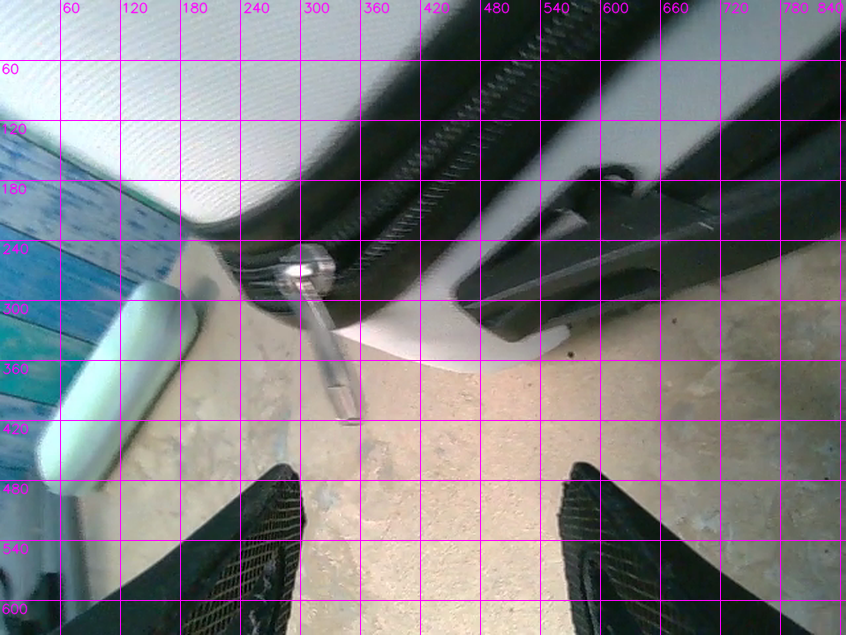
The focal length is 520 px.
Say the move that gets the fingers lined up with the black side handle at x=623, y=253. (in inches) Right: 1.4 in, up: 1.5 in.
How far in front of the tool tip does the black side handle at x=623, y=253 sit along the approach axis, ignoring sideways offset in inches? 0.9 in.
